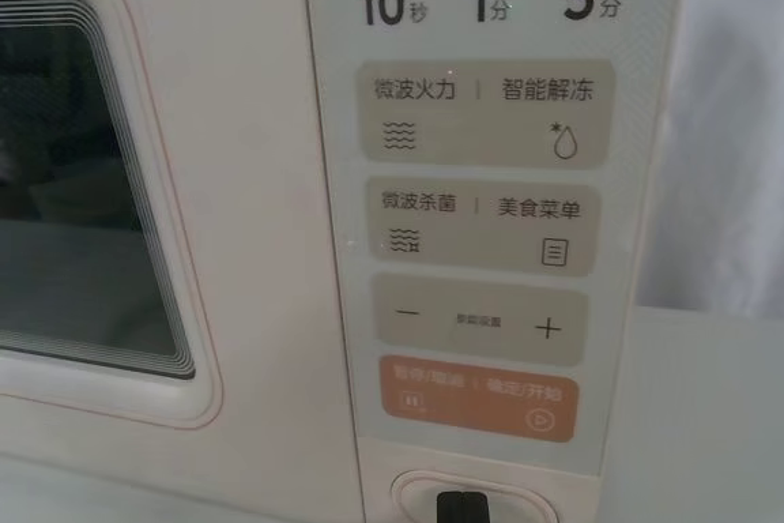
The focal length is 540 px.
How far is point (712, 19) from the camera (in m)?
0.373
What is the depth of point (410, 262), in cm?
14.4
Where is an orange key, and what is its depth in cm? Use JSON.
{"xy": [478, 401], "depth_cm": 16.0}
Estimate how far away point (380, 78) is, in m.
0.124
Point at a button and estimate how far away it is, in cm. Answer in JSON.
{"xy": [524, 496], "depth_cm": 17.4}
